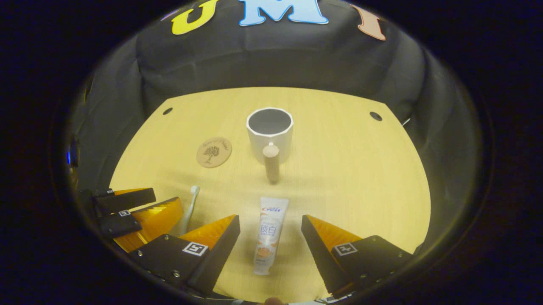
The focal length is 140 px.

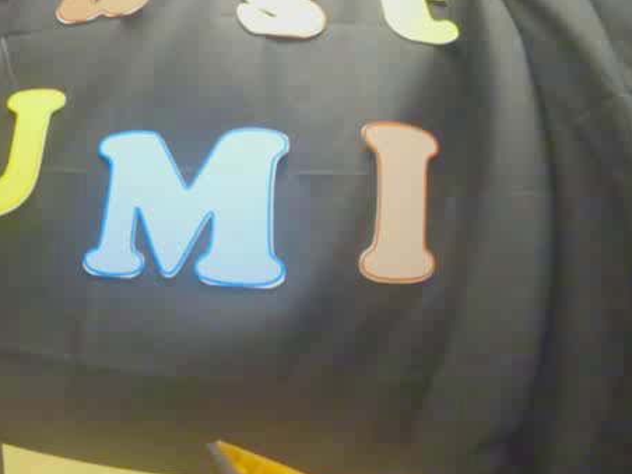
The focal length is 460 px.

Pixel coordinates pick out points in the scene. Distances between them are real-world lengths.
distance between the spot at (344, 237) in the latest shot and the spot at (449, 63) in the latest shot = 50 cm
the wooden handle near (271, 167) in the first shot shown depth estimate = 19 cm
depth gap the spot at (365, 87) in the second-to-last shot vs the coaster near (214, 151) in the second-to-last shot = 13 cm
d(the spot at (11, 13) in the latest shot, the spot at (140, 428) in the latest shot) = 105 cm
